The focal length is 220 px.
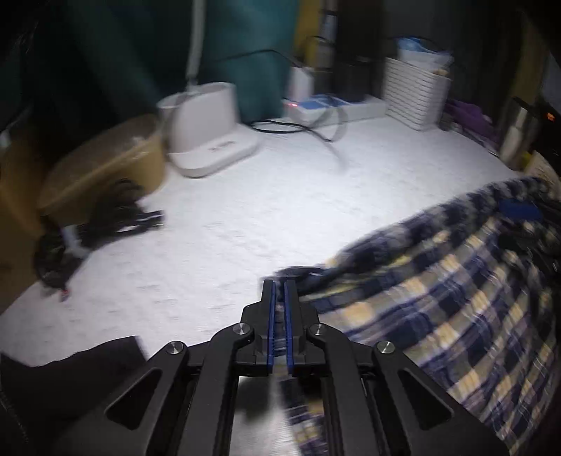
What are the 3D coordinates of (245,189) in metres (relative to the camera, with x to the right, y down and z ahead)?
(-0.028, -0.040, 0.188)

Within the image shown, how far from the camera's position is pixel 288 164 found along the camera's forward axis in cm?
20.9

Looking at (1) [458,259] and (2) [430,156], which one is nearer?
(1) [458,259]

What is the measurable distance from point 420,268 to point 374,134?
21.3 centimetres

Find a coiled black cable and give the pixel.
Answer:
[90, 232]

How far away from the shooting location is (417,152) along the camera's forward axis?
232 millimetres

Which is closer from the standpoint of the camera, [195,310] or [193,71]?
[195,310]

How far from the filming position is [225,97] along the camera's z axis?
0.654 feet

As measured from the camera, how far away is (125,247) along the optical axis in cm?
14.9

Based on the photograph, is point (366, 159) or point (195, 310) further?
point (366, 159)

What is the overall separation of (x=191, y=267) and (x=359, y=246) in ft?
0.371

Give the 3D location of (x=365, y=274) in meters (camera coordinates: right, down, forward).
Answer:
(0.055, 0.025, 0.124)

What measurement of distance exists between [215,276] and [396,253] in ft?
0.401

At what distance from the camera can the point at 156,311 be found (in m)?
0.119

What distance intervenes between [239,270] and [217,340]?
7.2 cm

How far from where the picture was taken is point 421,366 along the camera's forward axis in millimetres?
86

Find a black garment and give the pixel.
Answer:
(69, 379)

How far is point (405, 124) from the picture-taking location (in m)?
0.285

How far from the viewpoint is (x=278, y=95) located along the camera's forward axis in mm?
242
